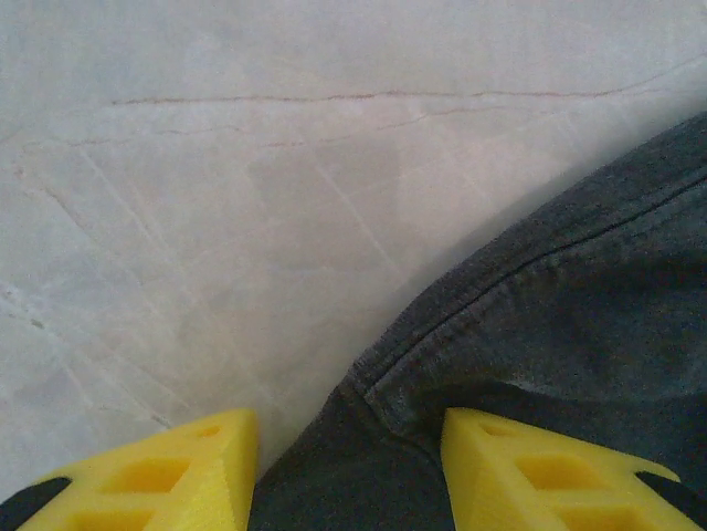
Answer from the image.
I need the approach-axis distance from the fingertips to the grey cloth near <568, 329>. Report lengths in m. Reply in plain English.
Moving straight along its axis, the tool tip reaches the level of the grey cloth near <568, 329> after 0.007 meters.

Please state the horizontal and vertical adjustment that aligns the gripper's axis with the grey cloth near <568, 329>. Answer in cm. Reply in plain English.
To center the grey cloth near <568, 329> on the tool axis, the gripper moves 4.5 centimeters to the right and 2.1 centimeters up.

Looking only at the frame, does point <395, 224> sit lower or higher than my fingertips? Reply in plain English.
In the frame, point <395, 224> appears higher than the fingertips.

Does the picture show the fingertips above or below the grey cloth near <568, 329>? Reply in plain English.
The fingertips appear below the grey cloth near <568, 329> in the picture.

